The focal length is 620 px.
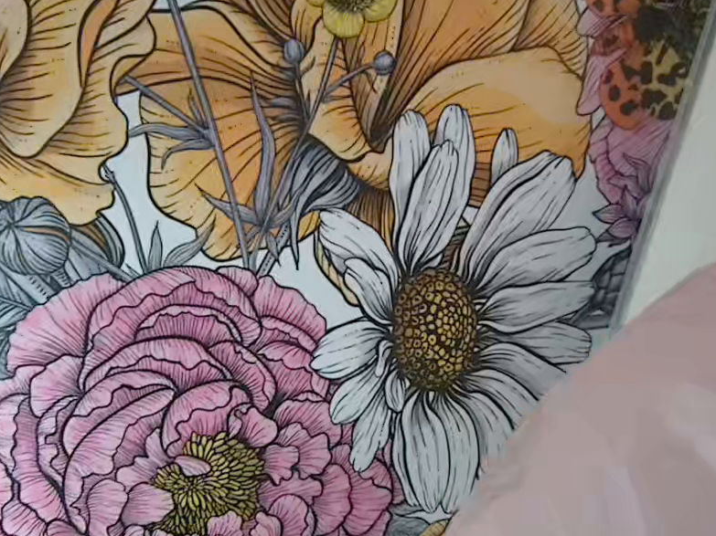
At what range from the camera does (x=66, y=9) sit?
373 millimetres

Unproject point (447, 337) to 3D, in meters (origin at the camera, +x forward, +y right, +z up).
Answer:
(0.499, 0.073, -0.055)

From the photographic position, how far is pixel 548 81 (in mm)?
456

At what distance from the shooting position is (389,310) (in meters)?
0.480

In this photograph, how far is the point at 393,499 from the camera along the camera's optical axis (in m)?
0.538

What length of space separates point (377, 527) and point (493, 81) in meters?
0.364

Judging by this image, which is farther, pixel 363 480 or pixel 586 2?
pixel 363 480

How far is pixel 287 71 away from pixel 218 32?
48 mm

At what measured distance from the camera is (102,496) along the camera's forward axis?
1.546 ft

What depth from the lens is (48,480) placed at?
45.6 cm

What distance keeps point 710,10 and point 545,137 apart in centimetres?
14.5

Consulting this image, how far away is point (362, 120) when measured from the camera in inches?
17.02

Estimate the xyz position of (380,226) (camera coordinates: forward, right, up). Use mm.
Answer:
(457, 17, 26)

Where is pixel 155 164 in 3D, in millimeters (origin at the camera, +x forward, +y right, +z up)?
(408, -133, 62)

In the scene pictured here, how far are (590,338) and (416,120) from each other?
239mm

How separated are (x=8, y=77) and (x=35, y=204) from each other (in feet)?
0.238

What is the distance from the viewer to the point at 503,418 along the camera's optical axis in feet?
1.760

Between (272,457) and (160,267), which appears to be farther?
(272,457)

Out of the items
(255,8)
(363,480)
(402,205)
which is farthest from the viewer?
(363,480)

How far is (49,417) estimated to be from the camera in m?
0.441

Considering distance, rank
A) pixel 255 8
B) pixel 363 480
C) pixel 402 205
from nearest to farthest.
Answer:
pixel 255 8, pixel 402 205, pixel 363 480

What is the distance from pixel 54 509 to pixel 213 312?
0.194m

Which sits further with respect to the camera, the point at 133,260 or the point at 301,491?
the point at 301,491
